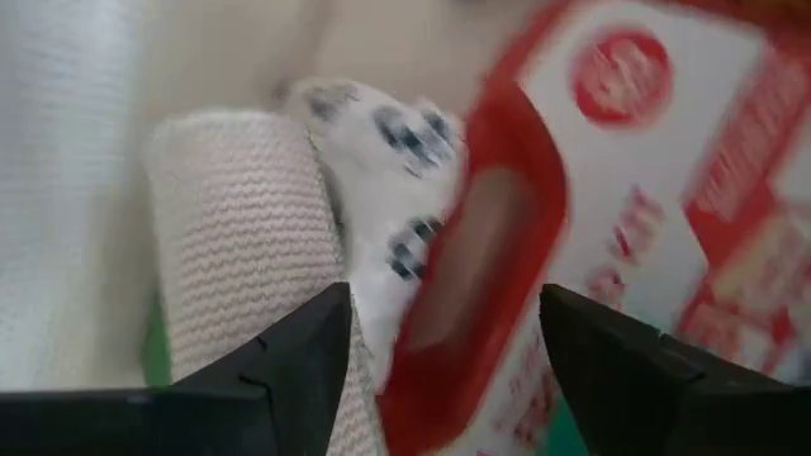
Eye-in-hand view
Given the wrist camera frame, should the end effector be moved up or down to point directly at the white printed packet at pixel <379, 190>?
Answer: It's up.
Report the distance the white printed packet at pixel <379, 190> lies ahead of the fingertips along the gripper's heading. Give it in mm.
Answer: About 28 mm along the axis.
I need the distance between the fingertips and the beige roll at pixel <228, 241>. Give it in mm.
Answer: Close to 60 mm.
